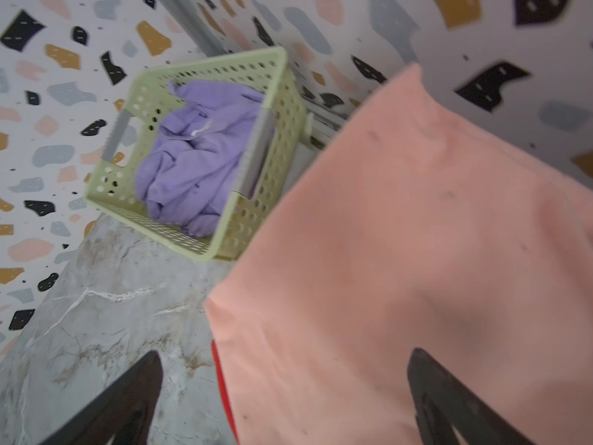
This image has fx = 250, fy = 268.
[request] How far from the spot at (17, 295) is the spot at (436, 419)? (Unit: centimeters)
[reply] Roughly 74.0 centimeters.
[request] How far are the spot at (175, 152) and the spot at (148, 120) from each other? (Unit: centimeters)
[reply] Roughly 8.7 centimeters.
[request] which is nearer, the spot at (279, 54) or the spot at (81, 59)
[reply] The spot at (279, 54).
